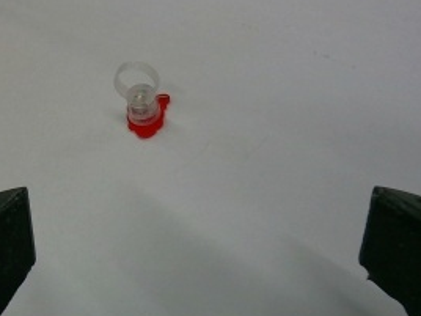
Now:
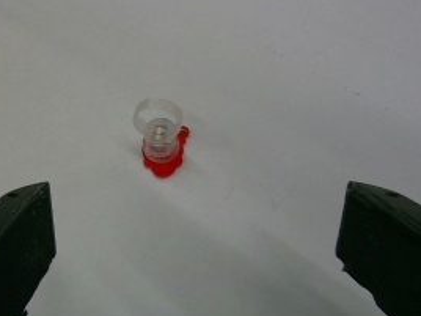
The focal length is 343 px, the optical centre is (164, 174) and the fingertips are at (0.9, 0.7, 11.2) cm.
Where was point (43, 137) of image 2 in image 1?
[38, 113]
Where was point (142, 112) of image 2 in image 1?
[121, 74]
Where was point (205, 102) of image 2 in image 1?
[184, 73]
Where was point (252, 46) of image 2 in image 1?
[228, 23]
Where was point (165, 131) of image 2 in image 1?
[145, 94]
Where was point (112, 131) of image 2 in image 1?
[100, 103]
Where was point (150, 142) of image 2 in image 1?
[131, 105]
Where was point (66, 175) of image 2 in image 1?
[58, 142]
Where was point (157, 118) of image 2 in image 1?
[138, 84]
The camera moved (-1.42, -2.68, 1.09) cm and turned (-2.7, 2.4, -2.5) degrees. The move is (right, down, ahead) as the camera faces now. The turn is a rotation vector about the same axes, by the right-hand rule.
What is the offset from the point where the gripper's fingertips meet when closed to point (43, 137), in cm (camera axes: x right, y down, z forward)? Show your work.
Same point in image 1: (38, 113)
Lens distortion: small
Corrected for the turn = (38, 113) rotated by (2.7, -2.4, 2.5) degrees = (23, 89)
Parallax in y = 89 − 137 = -48 px
Pixels from centre = 89 − 174 = -85 px
Depth = (focal length × move down − pixels from centre × move ahead) ÷ parallax = (343 × (-2.68) − (-85) × 1.09) ÷ (-48) = (-919.24 − (-92.65)) ÷ (-48) = -826.59 ÷ (-48) = 17.2 cm
Right of the camera = (x − centre x) × depth ÷ focal length = (43 − 164) × 17.2 ÷ 343 = -6.1 cm
Down from the camera = (y − centre y) × depth ÷ focal length = (137 − 174) × 17.2 ÷ 343 = -1.9 cm
Offset = (right, down, depth) − fingertips = (-6.1, -1.9, 17.2) − (0.9, 0.7, 11.2) = (-7.0, -2.6, 6.0) cm
Is that point where the fingertips would close? no
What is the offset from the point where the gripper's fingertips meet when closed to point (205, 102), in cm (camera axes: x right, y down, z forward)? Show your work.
Same point in image 1: (184, 73)
Lens distortion: small
Corrected for the turn = (184, 73) rotated by (2.7, -2.4, 2.5) degrees = (175, 56)
Parallax in y = 56 − 102 = -46 px
Pixels from centre = 56 − 174 = -118 px
Depth = (focal length × move down − pixels from centre × move ahead) ÷ parallax = (343 × (-2.68) − (-118) × 1.09) ÷ (-46) = (-919.24 − (-128.62)) ÷ (-46) = -790.62 ÷ (-46) = 17.2 cm
Right of the camera = (x − centre x) × depth ÷ focal length = (205 − 164) × 17.2 ÷ 343 = 2.1 cm
Down from the camera = (y − centre y) × depth ÷ focal length = (102 − 174) × 17.2 ÷ 343 = -3.6 cm
Offset = (right, down, depth) − fingertips = (2.1, -3.6, 17.2) − (0.9, 0.7, 11.2) = (1.2, -4.3, 6.0) cm
Is that point where the fingertips would close? no
